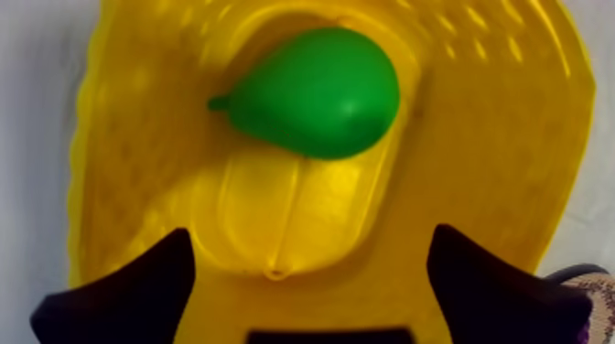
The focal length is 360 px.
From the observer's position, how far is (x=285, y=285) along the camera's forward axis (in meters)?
0.225

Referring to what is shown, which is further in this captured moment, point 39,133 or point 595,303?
point 595,303

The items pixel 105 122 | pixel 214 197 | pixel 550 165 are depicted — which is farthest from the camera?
pixel 214 197

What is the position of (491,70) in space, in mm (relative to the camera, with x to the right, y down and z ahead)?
(92, -52, 153)

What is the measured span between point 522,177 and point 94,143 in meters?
0.178

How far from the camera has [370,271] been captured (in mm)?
221

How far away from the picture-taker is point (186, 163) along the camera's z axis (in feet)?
0.582

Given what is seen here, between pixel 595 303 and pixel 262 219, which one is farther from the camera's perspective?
pixel 595 303

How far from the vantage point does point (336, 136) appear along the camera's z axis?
15.5 centimetres

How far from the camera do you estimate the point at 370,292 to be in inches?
8.42

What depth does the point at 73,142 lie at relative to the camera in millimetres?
183

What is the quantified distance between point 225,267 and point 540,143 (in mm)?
195

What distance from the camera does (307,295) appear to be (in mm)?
221

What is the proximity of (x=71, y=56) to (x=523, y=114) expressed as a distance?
24.7 centimetres

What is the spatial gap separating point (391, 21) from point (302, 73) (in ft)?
0.228

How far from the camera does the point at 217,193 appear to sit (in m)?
0.203

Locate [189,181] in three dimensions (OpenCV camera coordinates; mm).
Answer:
(-64, 4, 186)

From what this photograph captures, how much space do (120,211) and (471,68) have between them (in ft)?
0.586

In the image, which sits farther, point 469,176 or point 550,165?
point 469,176

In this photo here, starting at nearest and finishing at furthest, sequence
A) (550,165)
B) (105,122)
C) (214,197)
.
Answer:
(105,122) → (550,165) → (214,197)

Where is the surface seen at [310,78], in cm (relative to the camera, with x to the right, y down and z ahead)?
(0.2, -4.1, 14.7)

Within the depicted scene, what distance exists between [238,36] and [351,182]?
0.108m

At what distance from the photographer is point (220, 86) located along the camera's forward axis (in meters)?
0.178
